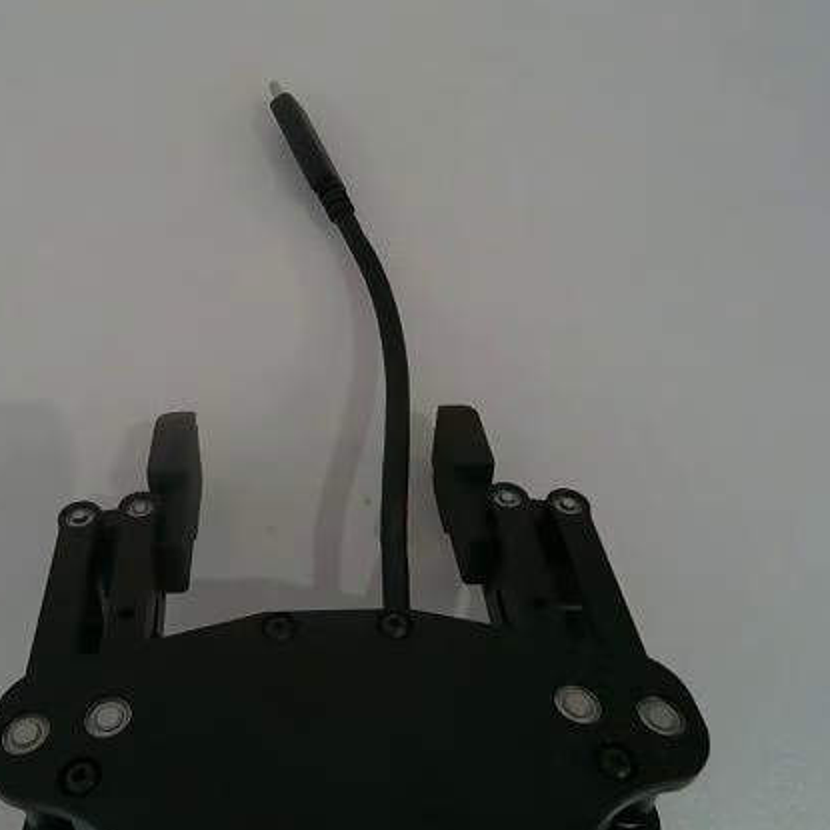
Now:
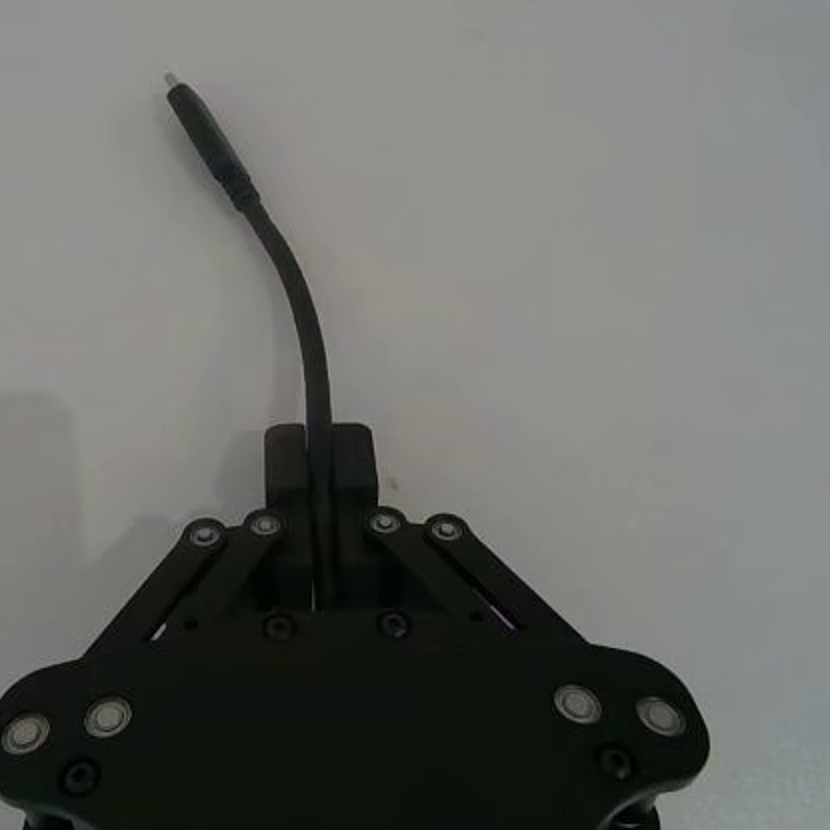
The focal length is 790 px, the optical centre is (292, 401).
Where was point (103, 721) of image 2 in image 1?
on the gripper
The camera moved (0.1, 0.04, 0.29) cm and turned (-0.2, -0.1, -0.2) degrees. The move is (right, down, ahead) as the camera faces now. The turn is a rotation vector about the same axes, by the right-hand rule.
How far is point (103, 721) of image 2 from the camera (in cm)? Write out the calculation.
Match in image 1: it moves with the camera, so can't triangulate
Depth ~ 9.7 cm
